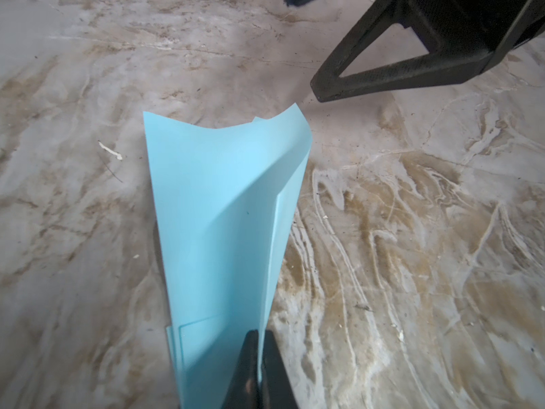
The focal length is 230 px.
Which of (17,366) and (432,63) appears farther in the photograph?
(432,63)

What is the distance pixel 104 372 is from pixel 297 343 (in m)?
0.078

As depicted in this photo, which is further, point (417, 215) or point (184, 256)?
point (417, 215)

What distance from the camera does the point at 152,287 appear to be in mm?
100

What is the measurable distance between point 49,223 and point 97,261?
3.2 centimetres

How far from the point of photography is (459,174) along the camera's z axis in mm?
175

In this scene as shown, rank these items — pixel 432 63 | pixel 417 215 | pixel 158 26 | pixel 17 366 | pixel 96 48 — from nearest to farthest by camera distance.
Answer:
pixel 17 366
pixel 432 63
pixel 417 215
pixel 96 48
pixel 158 26

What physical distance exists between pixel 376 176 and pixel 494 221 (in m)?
0.082

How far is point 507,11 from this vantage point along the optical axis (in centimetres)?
10.3

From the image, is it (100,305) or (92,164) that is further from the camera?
(92,164)

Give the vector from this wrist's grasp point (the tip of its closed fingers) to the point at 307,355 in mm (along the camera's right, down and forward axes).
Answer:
(21, 7, 8)

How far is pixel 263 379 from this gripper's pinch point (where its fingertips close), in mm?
26

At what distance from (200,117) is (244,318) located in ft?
0.400

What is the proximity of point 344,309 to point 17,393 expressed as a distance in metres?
0.134

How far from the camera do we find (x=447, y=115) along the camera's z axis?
0.209m

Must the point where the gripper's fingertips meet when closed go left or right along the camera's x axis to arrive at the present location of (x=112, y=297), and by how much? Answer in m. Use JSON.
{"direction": "left", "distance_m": 0.065}

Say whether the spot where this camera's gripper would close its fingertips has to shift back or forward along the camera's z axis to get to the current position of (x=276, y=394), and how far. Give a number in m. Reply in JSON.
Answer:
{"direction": "back", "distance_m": 0.031}

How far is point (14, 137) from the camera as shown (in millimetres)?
123

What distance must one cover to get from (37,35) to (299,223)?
229 millimetres

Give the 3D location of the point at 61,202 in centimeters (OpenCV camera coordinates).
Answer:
(-10.7, -0.1, 11.1)

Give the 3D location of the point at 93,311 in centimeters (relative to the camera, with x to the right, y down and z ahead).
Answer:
(-7.6, 4.2, 9.2)

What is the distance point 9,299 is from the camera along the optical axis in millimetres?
88

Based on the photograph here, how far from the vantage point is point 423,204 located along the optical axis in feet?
0.507

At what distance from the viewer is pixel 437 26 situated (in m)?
0.123

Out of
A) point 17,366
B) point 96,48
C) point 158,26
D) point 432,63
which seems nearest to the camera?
point 17,366

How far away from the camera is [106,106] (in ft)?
0.478

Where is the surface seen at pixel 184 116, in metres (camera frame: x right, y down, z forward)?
(-0.059, -0.055, 0.153)
